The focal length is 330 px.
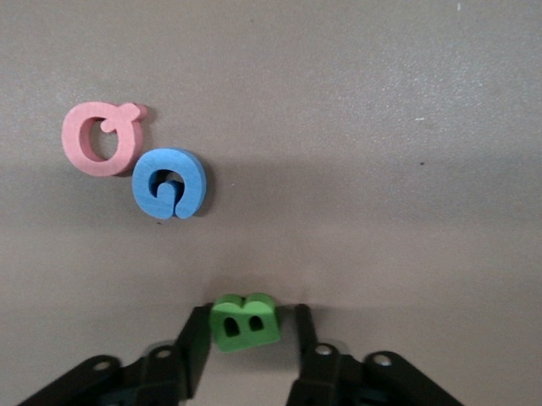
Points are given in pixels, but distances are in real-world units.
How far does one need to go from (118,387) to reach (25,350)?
102mm

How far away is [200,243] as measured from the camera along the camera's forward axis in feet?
0.504

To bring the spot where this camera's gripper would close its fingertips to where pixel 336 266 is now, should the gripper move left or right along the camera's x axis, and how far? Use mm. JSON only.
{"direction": "right", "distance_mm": 40}

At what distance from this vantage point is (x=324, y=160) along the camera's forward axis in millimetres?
144

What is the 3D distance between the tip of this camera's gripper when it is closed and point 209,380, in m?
0.037

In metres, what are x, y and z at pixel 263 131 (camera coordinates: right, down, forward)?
(-0.004, -0.032, 0.143)

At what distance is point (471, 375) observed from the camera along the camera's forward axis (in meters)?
0.157

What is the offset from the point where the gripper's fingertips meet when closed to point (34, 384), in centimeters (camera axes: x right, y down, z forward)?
(-11.5, 3.5, 0.8)

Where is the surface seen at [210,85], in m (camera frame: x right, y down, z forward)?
(-0.027, -0.052, 0.141)

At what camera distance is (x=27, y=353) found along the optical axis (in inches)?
6.63

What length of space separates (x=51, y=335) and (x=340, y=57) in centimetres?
19.4

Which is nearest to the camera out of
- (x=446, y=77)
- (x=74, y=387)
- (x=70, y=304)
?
(x=74, y=387)

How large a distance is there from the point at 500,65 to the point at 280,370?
169mm

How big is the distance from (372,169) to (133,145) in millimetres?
105

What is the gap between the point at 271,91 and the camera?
0.461ft

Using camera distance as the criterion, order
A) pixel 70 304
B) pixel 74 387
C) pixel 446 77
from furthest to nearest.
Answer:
1. pixel 70 304
2. pixel 446 77
3. pixel 74 387

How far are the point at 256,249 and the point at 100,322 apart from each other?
89mm

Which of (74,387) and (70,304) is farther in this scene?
(70,304)

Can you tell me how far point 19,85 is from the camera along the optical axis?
0.146m

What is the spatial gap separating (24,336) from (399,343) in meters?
0.188

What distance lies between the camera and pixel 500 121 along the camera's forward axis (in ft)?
0.450

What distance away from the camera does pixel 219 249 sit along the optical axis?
0.153 metres

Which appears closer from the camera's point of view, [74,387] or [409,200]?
[74,387]

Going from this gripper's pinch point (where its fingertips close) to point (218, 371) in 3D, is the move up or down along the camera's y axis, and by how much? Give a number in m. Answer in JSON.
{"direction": "down", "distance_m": 0.025}

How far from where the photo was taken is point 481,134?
139mm

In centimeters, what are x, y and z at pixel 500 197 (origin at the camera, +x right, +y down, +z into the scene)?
(10.0, -0.3, 14.2)

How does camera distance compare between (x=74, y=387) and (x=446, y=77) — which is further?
(x=446, y=77)
